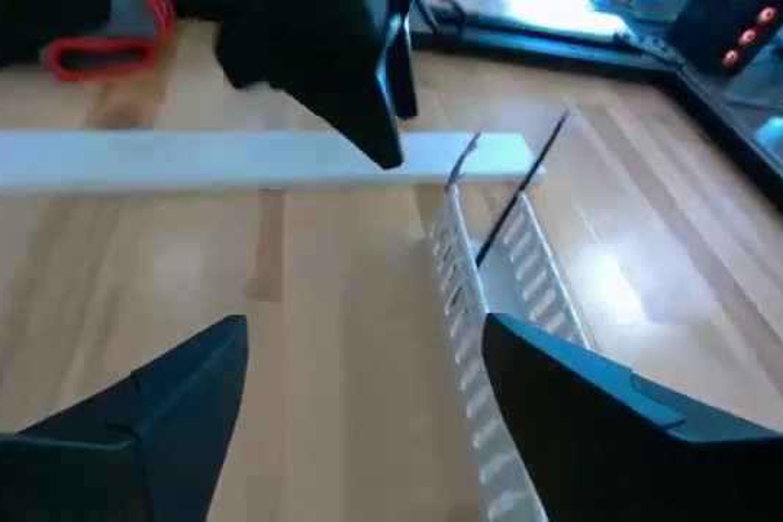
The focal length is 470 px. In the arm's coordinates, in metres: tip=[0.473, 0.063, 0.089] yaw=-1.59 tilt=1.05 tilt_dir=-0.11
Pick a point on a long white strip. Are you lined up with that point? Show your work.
Long white strip: at (15, 161)
Spot straight below the gripper: (318, 478)
Gap right in the image ≈ -0.188 m
Gap up in the image ≈ 0.171 m
Image right, in the arm's axes = (cos(yaw), sin(yaw)) = (cos(-1.59), sin(-1.59)) = (-0.019, -1.000)
Image up, in the arm's axes = (-sin(yaw), cos(yaw)) = (1.000, -0.019)
Move = gap right * image right + gap up * image up = -0.188 * (-0.019, -1.000) + 0.171 * (1.000, -0.019) = (0.175, 0.185) m
New position = tip + move = (0.473, 0.063) + (0.175, 0.185) = (0.648, 0.248) m
Distance to move = sqrt(0.175^2 + 0.185^2) = 0.255 m
Lined up (within 0.02 m)? 0.255 >= 0.02, so no
